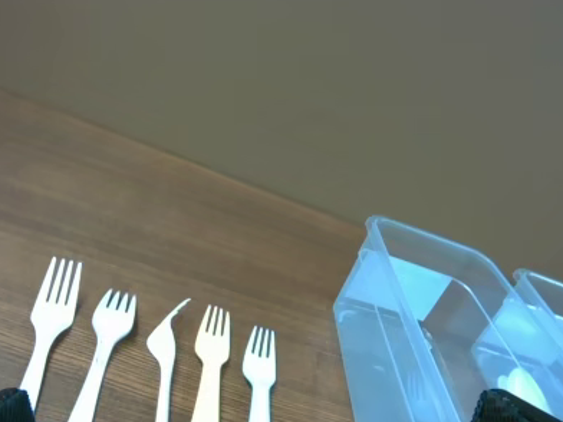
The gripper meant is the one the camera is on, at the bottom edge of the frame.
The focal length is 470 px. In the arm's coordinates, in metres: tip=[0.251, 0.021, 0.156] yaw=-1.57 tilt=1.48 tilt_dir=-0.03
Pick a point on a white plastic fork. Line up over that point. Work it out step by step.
White plastic fork: pixel (53, 307)
Where the gripper would land: below the picture
Error right in the picture: about -0.089 m
Error up in the picture: about 0.188 m
Picture right, in the arm's axes = (cos(yaw), sin(yaw)) = (cos(-1.57), sin(-1.57)) = (0.001, -1.000)
Picture up, in the arm's axes = (-sin(yaw), cos(yaw)) = (1.000, 0.001)
Move = error right * picture right + error up * picture up = -0.089 * (0.001, -1.000) + 0.188 * (1.000, 0.001) = (0.188, 0.089) m
Goal = tip + move = (0.251, 0.021) + (0.188, 0.089) = (0.439, 0.110) m
Length of the move = sqrt(0.188^2 + 0.089^2) = 0.208 m
Lined up already (within 0.02 m)? 0.208 >= 0.02, so no
